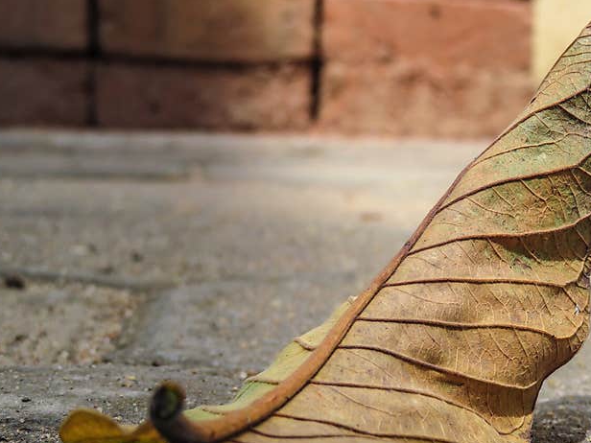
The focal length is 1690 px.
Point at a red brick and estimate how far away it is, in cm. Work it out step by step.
Position in the image: (203, 96)
Edge pixels: (98, 96), (309, 98)
Size in pixels = √((309 - 98)² + (98 - 96)²) = 211 px
Actual size ≈ 20.0 cm
Depth = focal length × actual size / size in pixels = 1690 × 20.0 / 211 = 160.2 cm
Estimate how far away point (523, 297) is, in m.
0.558
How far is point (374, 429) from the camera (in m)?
0.520
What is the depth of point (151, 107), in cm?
160.1
